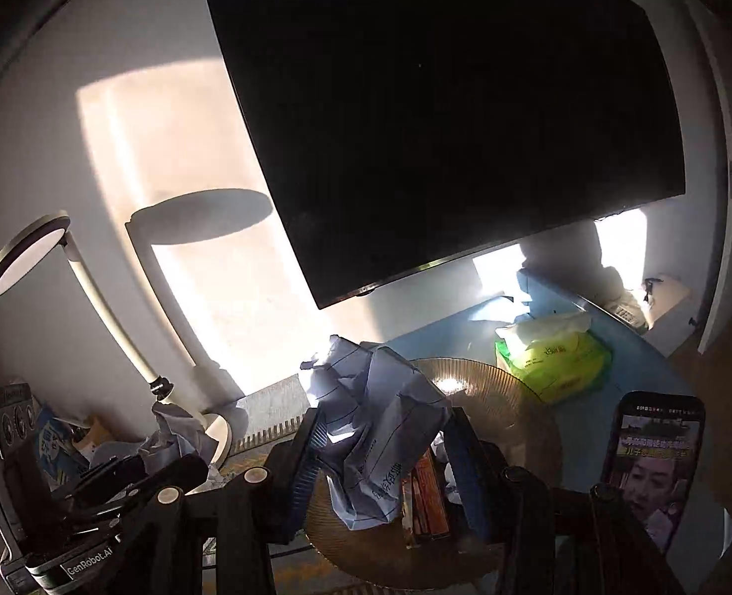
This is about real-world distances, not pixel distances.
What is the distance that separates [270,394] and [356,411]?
460 mm

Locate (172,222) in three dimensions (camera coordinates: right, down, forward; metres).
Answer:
(-0.294, -0.123, 0.394)

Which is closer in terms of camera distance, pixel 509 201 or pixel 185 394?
pixel 509 201

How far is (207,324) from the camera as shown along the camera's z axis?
46.9cm

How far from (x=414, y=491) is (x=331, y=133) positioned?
1.279 ft

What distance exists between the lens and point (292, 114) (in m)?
0.29

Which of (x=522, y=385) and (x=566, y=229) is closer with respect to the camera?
(x=522, y=385)

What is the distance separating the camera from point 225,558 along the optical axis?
0.133ft

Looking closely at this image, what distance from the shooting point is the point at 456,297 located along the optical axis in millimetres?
555

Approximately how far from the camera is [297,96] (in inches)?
11.05

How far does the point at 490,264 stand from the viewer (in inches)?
21.31

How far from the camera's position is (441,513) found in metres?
0.23

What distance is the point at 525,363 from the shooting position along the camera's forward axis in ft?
1.06

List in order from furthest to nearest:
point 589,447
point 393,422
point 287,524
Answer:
point 589,447 > point 393,422 > point 287,524

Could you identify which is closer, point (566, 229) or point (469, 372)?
point (469, 372)

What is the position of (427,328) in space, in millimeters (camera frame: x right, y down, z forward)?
(113, 56, 556)

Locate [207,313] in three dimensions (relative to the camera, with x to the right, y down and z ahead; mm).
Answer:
(-262, 20, 463)

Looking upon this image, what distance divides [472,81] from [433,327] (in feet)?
1.37

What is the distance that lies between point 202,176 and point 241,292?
19.4cm

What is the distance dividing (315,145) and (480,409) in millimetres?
359

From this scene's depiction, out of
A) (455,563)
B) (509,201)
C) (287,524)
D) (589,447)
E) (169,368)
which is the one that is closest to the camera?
(287,524)

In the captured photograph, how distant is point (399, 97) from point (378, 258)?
20.1cm

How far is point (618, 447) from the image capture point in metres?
0.13
